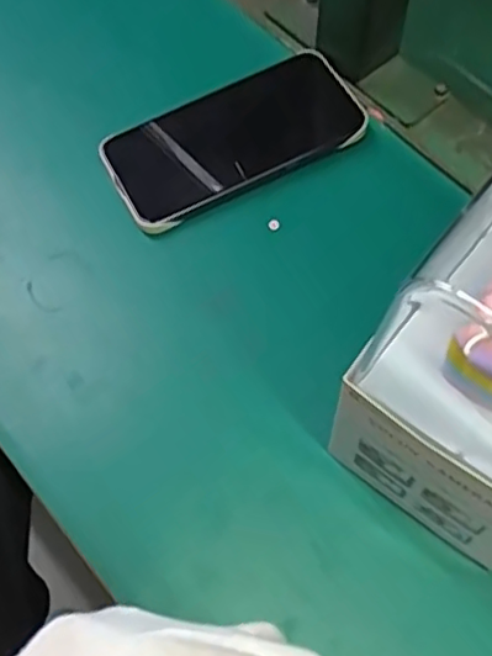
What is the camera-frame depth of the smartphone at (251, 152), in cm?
46.7
